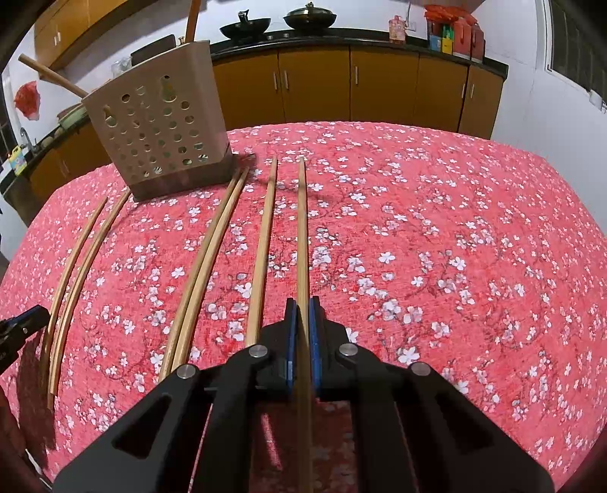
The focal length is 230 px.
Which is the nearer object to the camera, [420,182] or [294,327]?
[294,327]

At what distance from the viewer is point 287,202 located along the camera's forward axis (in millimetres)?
194

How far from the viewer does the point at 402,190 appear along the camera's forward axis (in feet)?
0.650

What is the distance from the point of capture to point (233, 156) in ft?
0.841

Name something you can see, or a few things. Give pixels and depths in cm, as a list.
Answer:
- red floral tablecloth (436, 235): 16.0 cm

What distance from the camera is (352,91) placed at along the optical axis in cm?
108.9

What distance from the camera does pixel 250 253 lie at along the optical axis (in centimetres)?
16.1

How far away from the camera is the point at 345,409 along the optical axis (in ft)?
0.307

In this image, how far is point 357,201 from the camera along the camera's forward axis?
0.189m

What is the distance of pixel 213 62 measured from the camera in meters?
0.891

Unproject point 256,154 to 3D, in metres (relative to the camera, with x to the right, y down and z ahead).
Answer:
(-0.054, -0.108, 0.256)

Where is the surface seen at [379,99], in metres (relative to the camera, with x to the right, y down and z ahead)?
(0.446, -0.858, 1.118)

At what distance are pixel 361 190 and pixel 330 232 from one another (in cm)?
5.9

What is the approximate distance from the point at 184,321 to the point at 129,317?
5.4cm

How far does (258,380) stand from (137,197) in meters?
0.256

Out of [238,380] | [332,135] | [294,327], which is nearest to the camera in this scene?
[238,380]

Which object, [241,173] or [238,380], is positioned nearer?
[238,380]

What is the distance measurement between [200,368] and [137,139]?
0.682 feet
